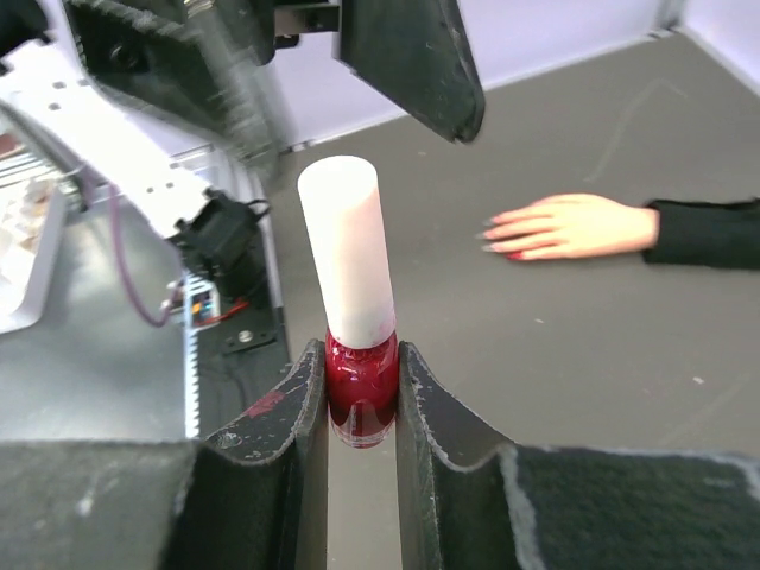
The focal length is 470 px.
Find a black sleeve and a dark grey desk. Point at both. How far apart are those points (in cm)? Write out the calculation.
Black sleeve: at (707, 232), depth ~ 49.2 cm
Dark grey desk: at (534, 358), depth ~ 50.0 cm
Gap across the image ~ 22.7 cm
Depth gap = 50.0 - 49.2 = 0.8 cm
Total distance = sqrt(gap across the image**2 + depth gap**2) = sqrt(22.7**2 + 0.8**2) = 22.7 cm
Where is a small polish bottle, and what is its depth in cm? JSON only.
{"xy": [359, 403], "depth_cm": 11.8}
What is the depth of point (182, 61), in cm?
10.8
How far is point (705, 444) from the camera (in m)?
0.428
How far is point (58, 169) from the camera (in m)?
0.718
